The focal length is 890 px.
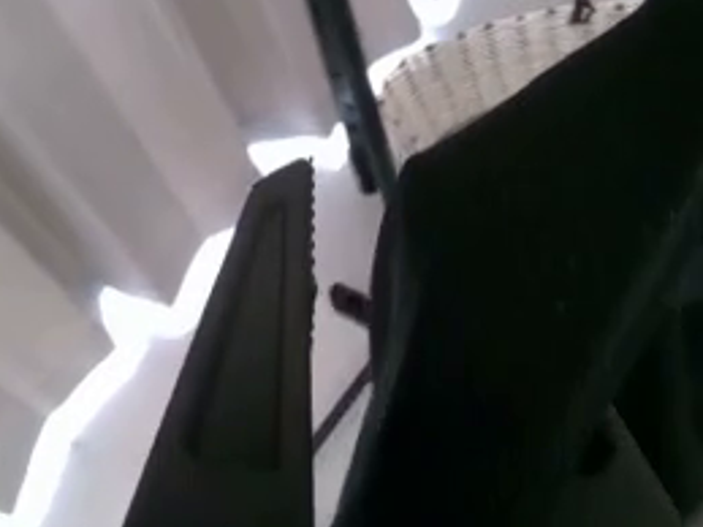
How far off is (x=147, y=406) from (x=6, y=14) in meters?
0.614

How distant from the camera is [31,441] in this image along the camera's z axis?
1317 mm

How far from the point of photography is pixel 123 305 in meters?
1.371

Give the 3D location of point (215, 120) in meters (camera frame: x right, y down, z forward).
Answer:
(-0.213, -0.222, 1.361)

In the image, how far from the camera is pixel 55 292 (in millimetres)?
1255

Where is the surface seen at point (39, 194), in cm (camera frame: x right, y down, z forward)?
(-42.2, -9.3, 116.0)

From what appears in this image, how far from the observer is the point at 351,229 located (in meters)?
1.430

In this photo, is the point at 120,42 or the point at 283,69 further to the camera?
the point at 283,69

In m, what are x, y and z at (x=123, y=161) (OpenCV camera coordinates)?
(-0.332, -0.147, 1.256)

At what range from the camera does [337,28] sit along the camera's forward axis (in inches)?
29.27

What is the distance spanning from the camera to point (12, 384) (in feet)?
4.186

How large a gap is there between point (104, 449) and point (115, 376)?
120mm

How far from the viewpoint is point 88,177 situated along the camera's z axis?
1214 mm

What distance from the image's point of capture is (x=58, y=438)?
1.319 meters

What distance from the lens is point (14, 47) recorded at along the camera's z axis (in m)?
1.028

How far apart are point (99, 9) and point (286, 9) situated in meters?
0.369

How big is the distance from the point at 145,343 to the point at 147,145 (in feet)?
1.050

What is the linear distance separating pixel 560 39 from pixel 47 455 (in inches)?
36.66

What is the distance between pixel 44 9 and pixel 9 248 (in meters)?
0.325
